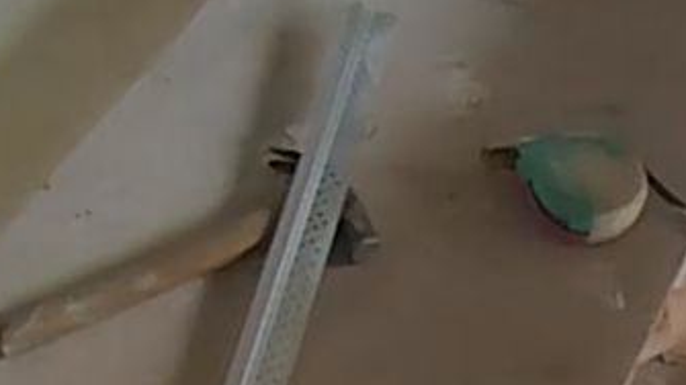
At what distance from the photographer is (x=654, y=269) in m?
0.804

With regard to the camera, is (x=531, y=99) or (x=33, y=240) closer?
(x=33, y=240)

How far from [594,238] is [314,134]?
0.693ft

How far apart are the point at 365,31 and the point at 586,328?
282 mm

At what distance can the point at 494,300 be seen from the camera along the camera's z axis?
786 millimetres

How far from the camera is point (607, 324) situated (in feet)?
2.562

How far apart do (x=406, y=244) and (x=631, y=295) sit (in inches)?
6.10

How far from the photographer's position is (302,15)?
37.09 inches

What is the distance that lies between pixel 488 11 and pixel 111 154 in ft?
1.133

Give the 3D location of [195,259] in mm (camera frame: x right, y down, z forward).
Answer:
(-101, 45, 796)

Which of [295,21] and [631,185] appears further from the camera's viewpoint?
[295,21]

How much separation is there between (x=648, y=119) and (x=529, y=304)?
20.0 centimetres

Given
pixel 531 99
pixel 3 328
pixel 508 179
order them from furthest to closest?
pixel 531 99, pixel 508 179, pixel 3 328

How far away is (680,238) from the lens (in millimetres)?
821

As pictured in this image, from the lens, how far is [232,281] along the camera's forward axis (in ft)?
2.573

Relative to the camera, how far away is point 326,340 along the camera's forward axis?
2.503 feet

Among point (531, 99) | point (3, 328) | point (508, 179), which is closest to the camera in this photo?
point (3, 328)

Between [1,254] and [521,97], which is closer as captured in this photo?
[1,254]

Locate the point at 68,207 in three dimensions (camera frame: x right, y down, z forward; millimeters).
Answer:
(-193, 11, 818)

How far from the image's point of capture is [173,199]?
2.721ft

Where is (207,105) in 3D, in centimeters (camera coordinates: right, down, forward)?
(-10.3, -6.6, 89.1)

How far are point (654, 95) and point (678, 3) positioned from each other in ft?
0.333

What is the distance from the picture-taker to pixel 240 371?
2.454ft
